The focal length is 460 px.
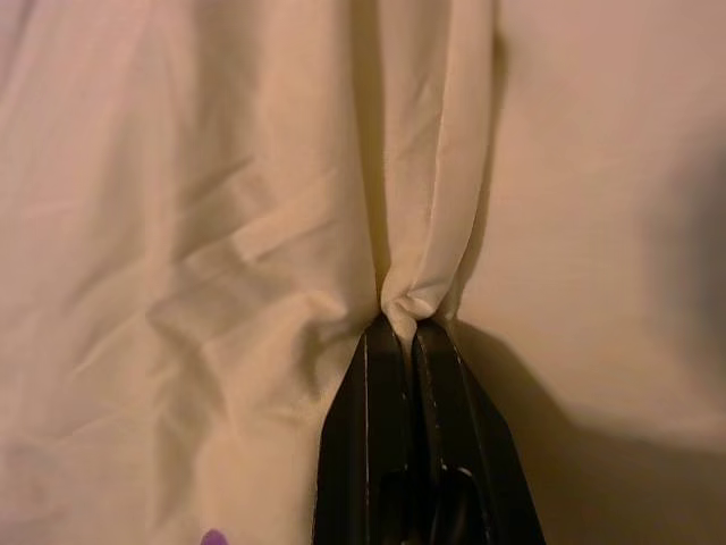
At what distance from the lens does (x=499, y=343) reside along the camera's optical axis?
0.307 feet

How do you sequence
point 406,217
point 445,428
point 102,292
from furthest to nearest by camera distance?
point 102,292
point 406,217
point 445,428

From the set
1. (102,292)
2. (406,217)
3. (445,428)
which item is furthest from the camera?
(102,292)

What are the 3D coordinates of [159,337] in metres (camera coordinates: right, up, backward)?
(-0.051, -0.018, -0.116)

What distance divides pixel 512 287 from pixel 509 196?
1.8cm

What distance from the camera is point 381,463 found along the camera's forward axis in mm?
67

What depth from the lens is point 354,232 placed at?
0.312ft

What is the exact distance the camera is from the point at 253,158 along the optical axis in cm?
10.0

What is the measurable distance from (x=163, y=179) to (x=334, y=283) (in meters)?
0.05

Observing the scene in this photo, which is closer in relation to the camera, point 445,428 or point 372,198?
point 445,428

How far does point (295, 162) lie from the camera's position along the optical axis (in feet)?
0.31

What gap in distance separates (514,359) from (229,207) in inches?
2.71

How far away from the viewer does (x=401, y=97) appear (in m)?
0.09

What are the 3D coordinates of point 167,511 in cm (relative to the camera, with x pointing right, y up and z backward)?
(-5.0, -6.3, -11.9)

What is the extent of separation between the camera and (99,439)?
13.2 centimetres

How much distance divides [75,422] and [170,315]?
5.7 centimetres

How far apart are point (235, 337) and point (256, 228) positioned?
0.03m

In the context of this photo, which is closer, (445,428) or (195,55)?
(445,428)

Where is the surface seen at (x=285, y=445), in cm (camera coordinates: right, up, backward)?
(-1.7, -3.9, -10.2)

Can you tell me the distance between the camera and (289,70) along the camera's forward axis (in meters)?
0.09

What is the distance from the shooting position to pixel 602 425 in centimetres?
8.3

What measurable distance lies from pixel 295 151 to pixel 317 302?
1.26 inches
